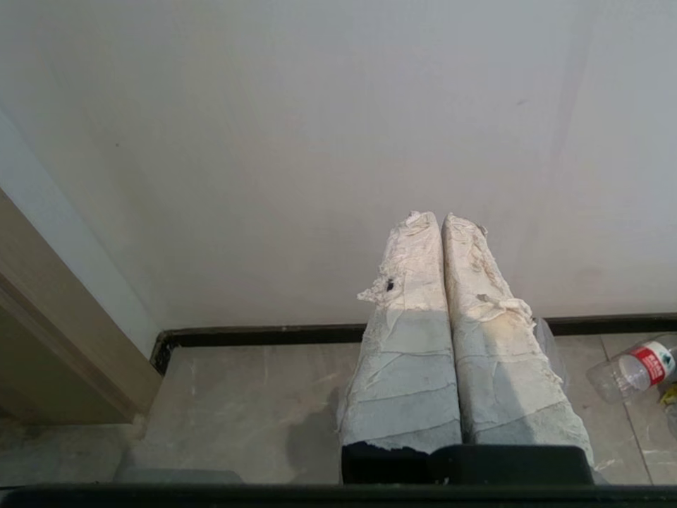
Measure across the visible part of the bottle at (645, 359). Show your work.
Actual span ≈ 6.5 cm
Endpoints: (639, 345), (657, 383)
Apparent span = √((657 - 639)² + (383 - 345)²) = 42 px
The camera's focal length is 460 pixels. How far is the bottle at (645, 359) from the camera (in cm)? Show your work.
Distance from the camera = focal length · actual span / apparent span = 460 · 6.5 / 42 = 71.2 cm
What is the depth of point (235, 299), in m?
0.775
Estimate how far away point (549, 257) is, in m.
0.711
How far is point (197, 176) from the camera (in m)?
0.585
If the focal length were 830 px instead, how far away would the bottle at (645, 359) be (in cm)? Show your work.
Distance from the camera = focal length · actual span / apparent span = 830 · 6.5 / 42 = 128.5 cm
